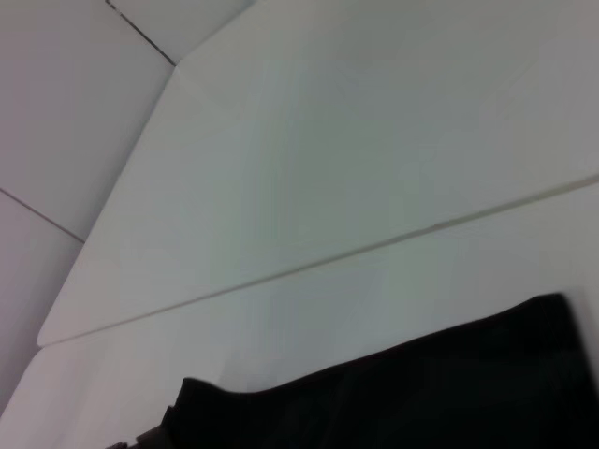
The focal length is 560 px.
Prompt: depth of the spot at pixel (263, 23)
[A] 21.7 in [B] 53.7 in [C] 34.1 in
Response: C

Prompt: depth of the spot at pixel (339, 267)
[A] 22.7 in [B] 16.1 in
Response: B

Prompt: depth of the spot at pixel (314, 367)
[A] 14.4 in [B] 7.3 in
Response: A

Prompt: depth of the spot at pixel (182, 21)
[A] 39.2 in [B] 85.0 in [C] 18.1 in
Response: A

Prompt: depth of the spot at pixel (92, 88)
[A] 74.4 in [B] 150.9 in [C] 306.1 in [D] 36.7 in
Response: D

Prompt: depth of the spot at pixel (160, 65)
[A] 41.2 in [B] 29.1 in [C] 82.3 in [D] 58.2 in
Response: A

